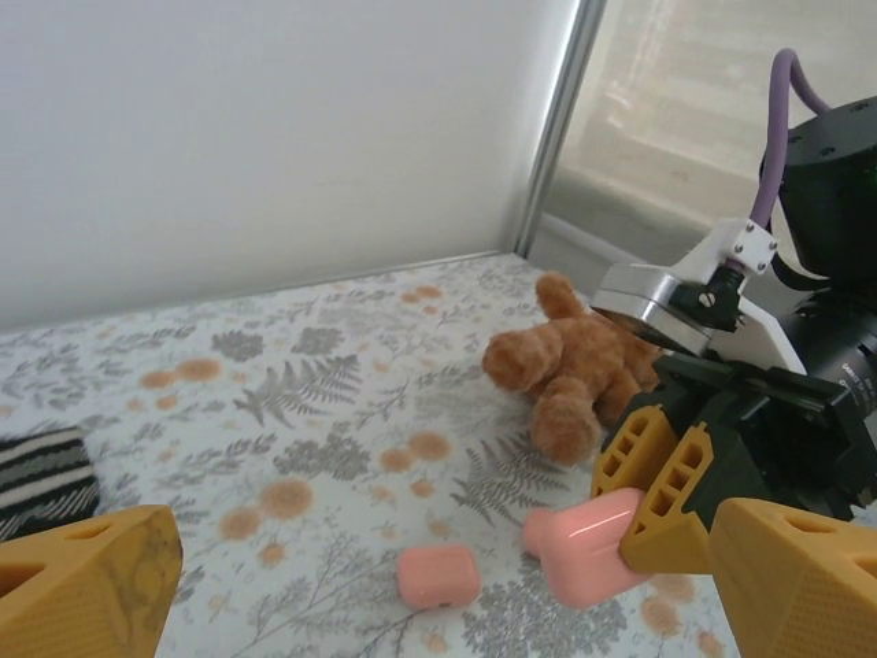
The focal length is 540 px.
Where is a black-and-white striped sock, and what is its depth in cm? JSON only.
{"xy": [50, 490], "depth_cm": 39.1}
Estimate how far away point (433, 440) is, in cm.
53.5
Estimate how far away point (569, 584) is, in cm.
22.7
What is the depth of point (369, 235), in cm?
86.0
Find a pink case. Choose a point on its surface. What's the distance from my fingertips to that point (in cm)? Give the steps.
Where the fingertips would meet: at (443, 530), depth ≈ 9.3 cm
Pink case: at (440, 576), depth ≈ 38.5 cm
Ahead = object depth - fingertip depth = 38.5 - 9.3 = 29.2 cm
Right of the fingertips ≈ 0.4 cm
Down from the fingertips ≈ 14.2 cm
Distance = sqrt(ahead^2 + right^2 + down^2) = sqrt(29.2^2 + 0.4^2 + 14.2^2) = 32.5 cm
